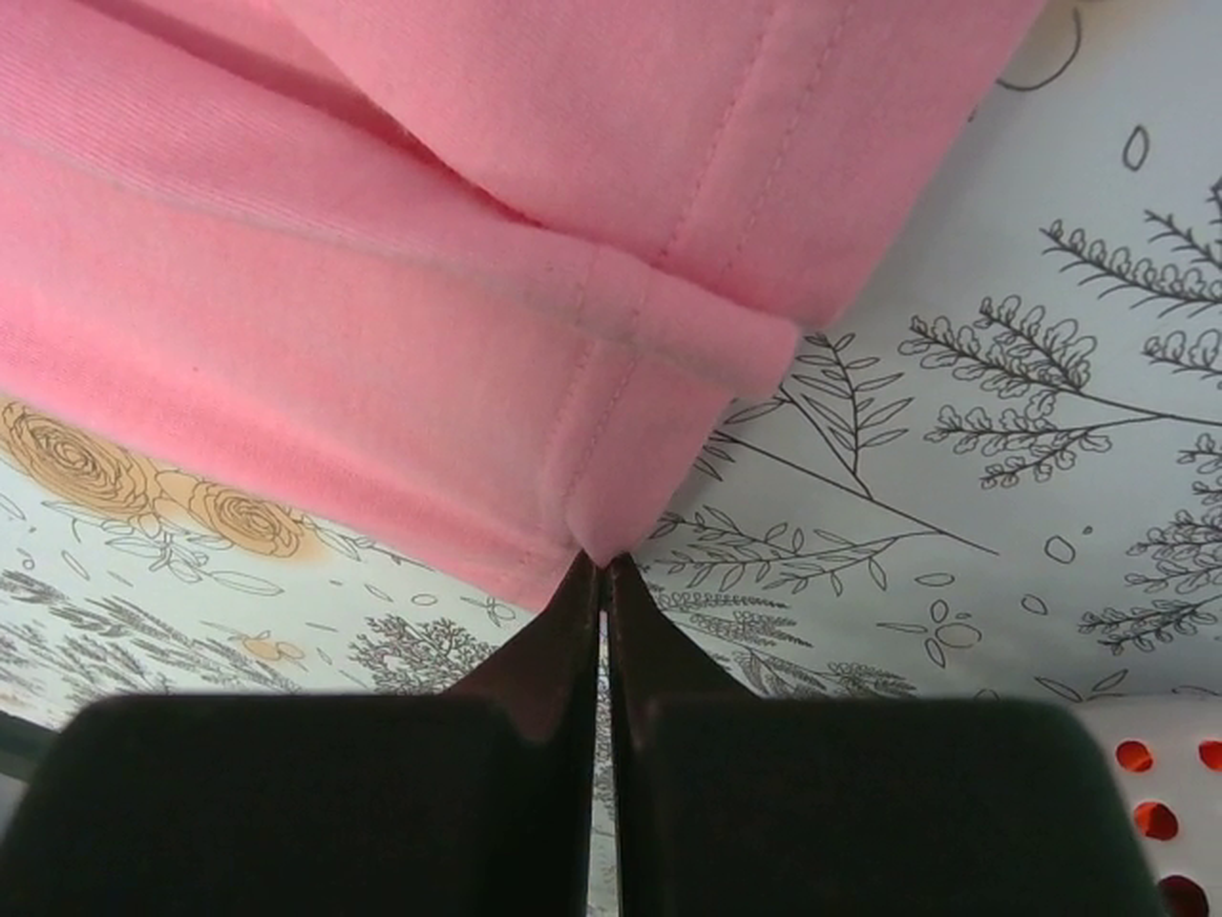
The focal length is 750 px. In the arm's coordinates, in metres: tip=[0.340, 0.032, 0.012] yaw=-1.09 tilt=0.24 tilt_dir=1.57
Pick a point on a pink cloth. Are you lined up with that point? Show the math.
Pink cloth: pixel (464, 335)
Going straight down, the gripper lands at: (607, 555)
Gap right in the picture ~ -0.021 m
Gap up in the picture ~ 0.053 m
Picture right, in the arm's axes = (cos(yaw), sin(yaw)) = (cos(-1.09), sin(-1.09)) = (0.462, -0.887)
Picture up, in the arm's axes = (-sin(yaw), cos(yaw)) = (0.887, 0.462)
Move = gap right * picture right + gap up * picture up = -0.021 * (0.462, -0.887) + 0.053 * (0.887, 0.462) = (0.037, 0.043) m
New position = tip + move = (0.340, 0.032) + (0.037, 0.043) = (0.377, 0.075) m
Length of the move = sqrt(0.037**2 + 0.043**2) = 0.057 m
Lined up (within 0.02 m)? 0.057 >= 0.02, so no
